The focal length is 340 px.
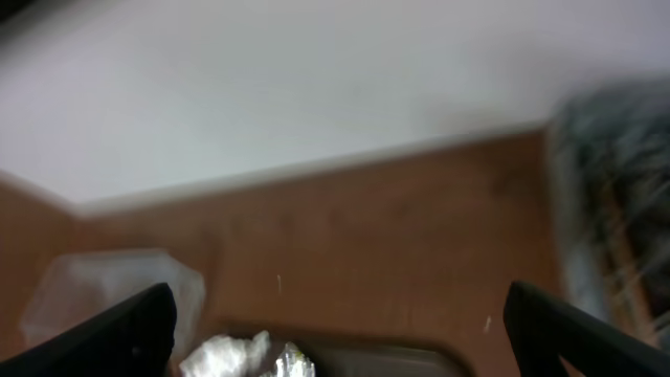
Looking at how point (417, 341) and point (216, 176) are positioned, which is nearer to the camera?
point (417, 341)

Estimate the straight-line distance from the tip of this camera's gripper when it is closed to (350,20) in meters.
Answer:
0.351

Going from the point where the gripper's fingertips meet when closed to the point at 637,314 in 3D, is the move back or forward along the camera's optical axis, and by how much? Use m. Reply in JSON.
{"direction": "forward", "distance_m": 0.209}

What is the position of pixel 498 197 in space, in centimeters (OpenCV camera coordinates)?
(21.4, 1.3, 43.5)

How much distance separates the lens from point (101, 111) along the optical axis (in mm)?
566

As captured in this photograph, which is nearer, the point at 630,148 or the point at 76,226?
the point at 630,148

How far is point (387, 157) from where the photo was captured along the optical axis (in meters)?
0.548

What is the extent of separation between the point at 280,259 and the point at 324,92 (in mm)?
264

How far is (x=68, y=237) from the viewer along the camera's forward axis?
0.884 metres

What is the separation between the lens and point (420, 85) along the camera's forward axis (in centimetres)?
43.3

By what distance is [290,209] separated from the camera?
22.96 inches

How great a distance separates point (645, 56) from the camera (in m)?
0.358

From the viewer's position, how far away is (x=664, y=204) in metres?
0.328

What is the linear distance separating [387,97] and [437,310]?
0.906ft

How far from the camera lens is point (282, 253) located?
54.3 cm

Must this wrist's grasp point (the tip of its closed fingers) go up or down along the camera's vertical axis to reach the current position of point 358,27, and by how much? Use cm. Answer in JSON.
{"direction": "up", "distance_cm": 21.2}

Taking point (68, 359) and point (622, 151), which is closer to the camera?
point (68, 359)

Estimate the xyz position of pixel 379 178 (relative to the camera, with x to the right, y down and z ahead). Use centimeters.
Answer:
(7.4, -1.4, 53.4)

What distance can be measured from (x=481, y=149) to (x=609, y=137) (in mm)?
146

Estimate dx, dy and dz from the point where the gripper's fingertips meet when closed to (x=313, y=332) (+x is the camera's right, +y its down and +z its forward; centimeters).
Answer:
(-2.4, 15.9, 35.8)

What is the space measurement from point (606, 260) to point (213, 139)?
22.27 inches

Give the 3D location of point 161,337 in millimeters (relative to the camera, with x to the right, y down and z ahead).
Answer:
(-44, 39, 88)

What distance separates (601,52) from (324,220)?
0.402 metres

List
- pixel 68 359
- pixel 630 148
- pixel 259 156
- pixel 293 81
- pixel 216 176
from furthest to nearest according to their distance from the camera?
pixel 216 176 → pixel 259 156 → pixel 293 81 → pixel 630 148 → pixel 68 359

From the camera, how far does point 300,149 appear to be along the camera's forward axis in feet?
1.912

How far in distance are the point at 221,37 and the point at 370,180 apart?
0.290 meters

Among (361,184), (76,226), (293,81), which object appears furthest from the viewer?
(76,226)
